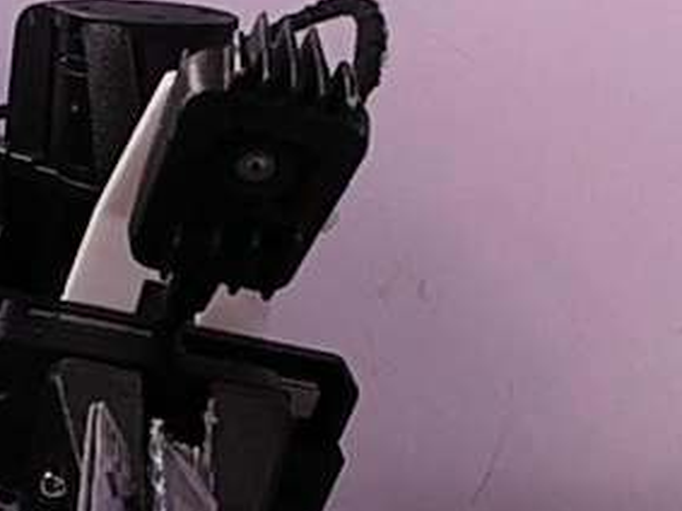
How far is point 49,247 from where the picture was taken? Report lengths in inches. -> 10.6 in
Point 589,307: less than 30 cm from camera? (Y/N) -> N
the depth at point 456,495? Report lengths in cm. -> 70.1 cm
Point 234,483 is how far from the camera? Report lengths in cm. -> 15.9 cm
